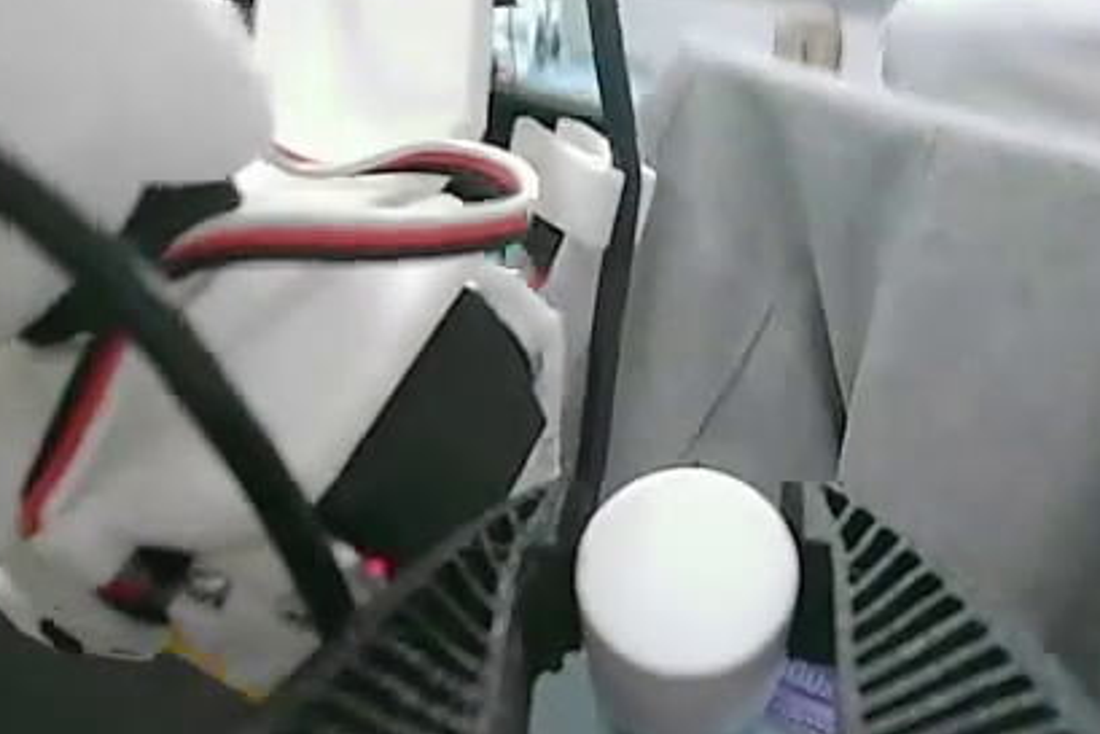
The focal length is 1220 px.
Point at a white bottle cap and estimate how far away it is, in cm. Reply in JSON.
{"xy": [684, 565], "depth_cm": 11.7}
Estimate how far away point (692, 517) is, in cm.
11.9
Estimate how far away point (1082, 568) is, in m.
0.560
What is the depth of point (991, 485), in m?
0.544
